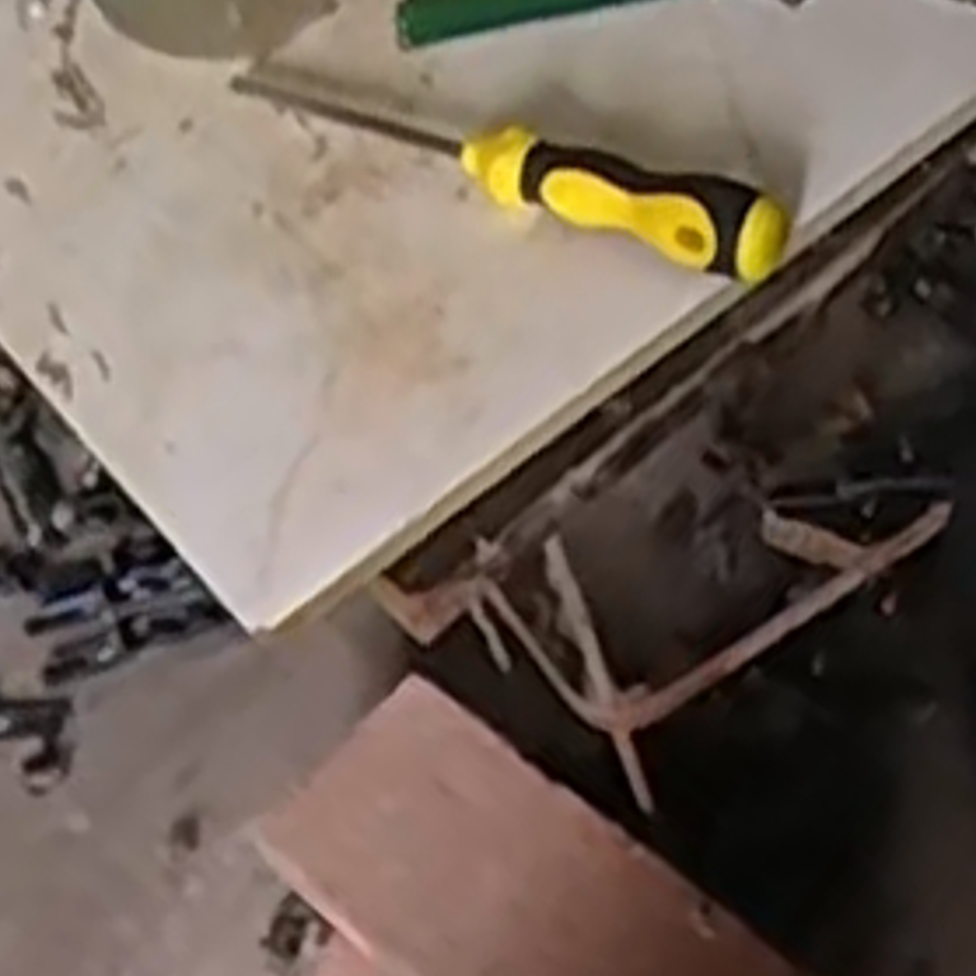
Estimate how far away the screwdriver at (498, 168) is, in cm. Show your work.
Edge pixels: (236, 75), (784, 258)
Physical size across the line of sight ≈ 13.7 cm
Size in the image = √((784 - 236)² + (258 - 75)²) = 578 px
Focal length ≈ 2050 px
Distance from the camera = focal length · physical size / size in the image = 2050 · 13.7 / 578 = 48.6 cm
